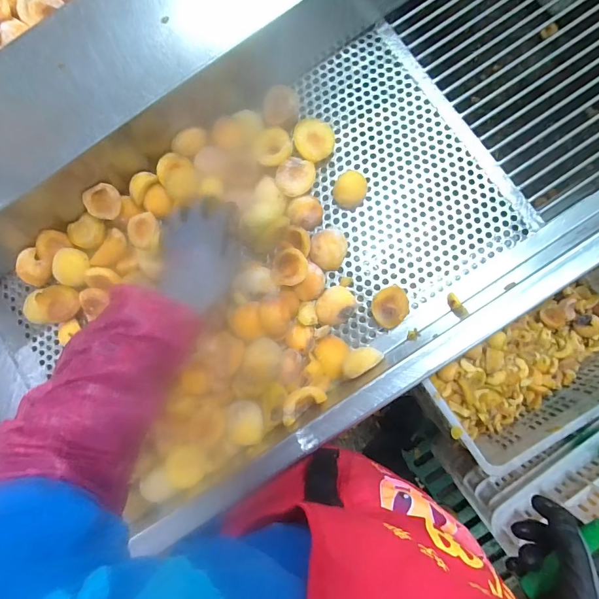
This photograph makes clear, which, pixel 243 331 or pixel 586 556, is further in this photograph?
pixel 243 331

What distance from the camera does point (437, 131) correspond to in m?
0.582

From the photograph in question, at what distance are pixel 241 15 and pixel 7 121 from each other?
344 mm

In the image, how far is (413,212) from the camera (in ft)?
1.856

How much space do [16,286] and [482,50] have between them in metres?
0.846

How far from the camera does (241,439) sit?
0.507 meters

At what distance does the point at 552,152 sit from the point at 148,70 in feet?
1.969

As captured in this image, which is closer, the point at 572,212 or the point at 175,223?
the point at 175,223

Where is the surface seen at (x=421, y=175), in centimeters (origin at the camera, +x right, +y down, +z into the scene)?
(18.7, -19.0, 57.3)

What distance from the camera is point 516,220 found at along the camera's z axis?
55.6 centimetres

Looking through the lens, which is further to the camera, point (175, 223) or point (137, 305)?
point (175, 223)

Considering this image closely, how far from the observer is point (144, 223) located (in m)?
0.574

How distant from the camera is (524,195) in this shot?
56.2 cm

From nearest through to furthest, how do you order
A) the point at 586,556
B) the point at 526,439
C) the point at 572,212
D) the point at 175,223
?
the point at 586,556 < the point at 175,223 < the point at 572,212 < the point at 526,439

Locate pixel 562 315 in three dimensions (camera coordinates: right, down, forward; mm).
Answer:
(652, 40, 926)

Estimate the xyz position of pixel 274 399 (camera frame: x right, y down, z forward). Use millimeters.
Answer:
(-33, 135, 504)

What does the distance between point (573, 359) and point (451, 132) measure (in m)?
0.699

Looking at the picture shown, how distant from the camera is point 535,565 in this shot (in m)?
0.369

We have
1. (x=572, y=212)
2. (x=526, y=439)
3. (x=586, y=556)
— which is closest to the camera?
(x=586, y=556)

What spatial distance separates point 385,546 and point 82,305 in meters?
0.539

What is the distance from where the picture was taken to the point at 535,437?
0.787 metres

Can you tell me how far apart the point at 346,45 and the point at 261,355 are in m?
0.518

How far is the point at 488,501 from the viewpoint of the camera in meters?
0.811
